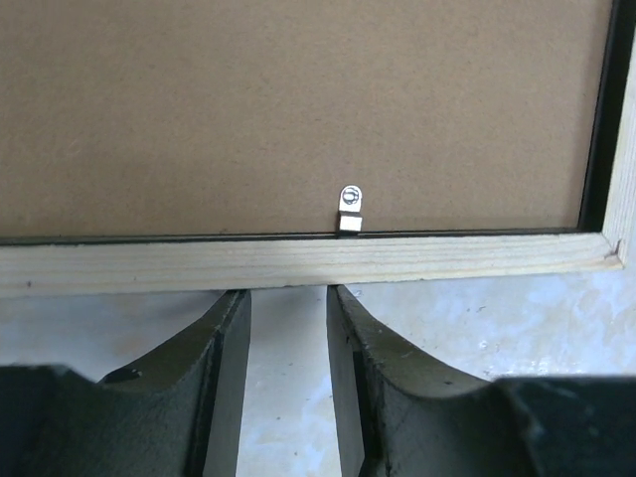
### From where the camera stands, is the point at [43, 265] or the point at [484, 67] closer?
the point at [43, 265]

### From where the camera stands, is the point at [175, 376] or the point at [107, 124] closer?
the point at [175, 376]

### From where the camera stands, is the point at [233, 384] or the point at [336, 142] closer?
the point at [233, 384]

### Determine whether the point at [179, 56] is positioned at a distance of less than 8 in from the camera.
yep

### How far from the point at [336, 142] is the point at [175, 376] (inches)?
3.7 in

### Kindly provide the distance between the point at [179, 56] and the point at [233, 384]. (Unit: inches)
3.7 in

